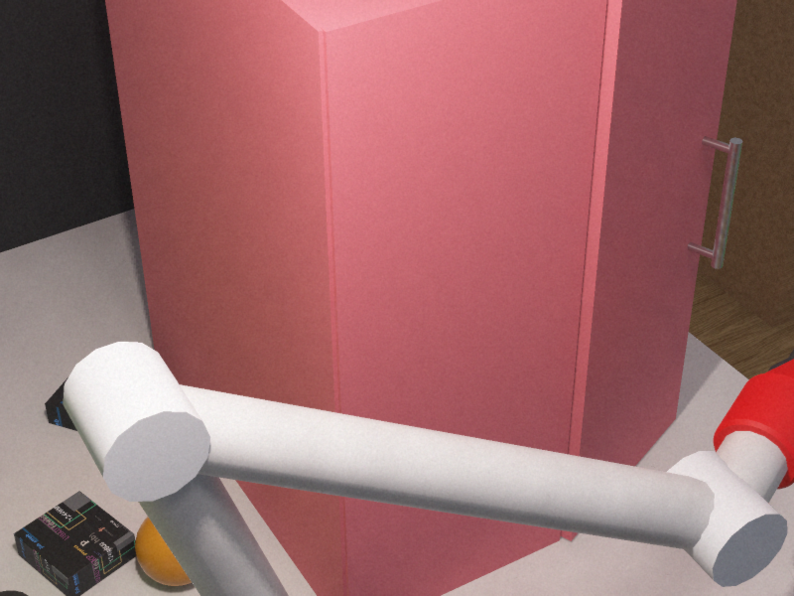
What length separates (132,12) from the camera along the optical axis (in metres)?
1.281

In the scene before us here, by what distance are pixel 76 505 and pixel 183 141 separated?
380 mm

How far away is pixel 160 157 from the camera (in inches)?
52.99

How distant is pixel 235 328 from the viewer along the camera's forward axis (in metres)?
1.309

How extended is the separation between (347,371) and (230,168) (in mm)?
197

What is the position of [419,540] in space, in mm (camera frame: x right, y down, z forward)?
(20, 214, 1289)

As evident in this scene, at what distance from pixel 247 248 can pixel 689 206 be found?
0.411 m

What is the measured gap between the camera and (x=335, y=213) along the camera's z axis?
103.4 centimetres

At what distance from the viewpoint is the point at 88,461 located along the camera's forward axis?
149.5 cm

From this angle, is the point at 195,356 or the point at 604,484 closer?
the point at 604,484

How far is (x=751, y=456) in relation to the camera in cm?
110.4

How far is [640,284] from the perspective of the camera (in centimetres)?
130.1

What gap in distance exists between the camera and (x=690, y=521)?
105.4 centimetres

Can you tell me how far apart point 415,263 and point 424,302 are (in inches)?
1.61

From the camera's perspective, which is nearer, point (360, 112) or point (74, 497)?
point (360, 112)

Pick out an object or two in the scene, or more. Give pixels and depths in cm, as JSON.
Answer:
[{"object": "box", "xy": [75, 544], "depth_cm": 136.2}]

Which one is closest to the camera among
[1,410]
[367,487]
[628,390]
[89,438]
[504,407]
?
[89,438]

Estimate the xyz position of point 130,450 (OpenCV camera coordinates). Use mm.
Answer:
(-160, 91, 876)
